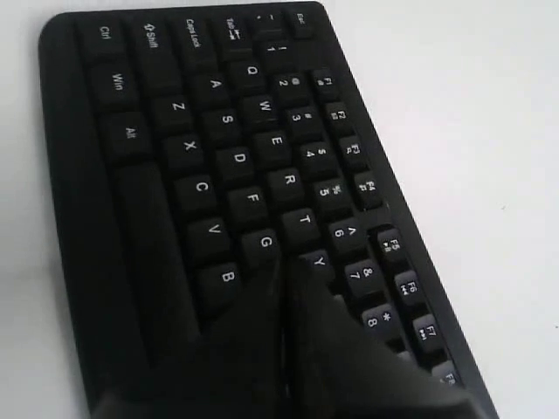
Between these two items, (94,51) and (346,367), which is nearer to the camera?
(346,367)

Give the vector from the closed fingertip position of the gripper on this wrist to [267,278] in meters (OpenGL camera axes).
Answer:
(-0.004, 0.013, 0.019)

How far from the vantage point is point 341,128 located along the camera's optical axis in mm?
204

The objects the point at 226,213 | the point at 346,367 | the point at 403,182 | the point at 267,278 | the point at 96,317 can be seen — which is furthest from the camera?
the point at 403,182

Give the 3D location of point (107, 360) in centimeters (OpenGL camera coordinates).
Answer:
(-5.8, -5.7, -14.7)

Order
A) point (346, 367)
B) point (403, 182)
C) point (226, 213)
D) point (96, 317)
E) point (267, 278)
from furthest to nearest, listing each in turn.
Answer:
point (403, 182), point (226, 213), point (96, 317), point (267, 278), point (346, 367)

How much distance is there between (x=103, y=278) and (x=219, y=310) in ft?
0.141

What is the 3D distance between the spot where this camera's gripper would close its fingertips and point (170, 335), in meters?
0.052

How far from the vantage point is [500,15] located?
0.312 metres

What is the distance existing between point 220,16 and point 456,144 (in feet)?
0.496

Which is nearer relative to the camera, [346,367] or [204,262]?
[346,367]

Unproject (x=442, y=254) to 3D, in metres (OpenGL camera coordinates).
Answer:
(0.085, -0.032, -0.224)

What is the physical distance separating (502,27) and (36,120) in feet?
0.989

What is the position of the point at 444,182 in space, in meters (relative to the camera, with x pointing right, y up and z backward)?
(0.092, 0.005, -0.241)

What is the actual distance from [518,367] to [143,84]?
22.2 cm

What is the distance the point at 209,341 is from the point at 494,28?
0.316 m

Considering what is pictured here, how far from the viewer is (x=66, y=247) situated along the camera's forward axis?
15.8cm

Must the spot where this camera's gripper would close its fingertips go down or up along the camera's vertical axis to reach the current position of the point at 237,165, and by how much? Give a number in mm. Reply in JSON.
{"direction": "up", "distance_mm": 45}

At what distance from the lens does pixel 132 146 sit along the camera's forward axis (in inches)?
6.75

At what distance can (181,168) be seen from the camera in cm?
17.4

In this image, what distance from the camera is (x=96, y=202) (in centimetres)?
16.3

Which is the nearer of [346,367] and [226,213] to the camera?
[346,367]

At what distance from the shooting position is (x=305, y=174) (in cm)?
19.1

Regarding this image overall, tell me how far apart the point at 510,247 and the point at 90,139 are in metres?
0.220

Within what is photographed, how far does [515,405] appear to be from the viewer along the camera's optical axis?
20.7 centimetres

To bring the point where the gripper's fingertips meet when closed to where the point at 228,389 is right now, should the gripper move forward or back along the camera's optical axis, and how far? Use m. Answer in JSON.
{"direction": "back", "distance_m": 0.064}

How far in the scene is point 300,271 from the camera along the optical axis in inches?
4.17
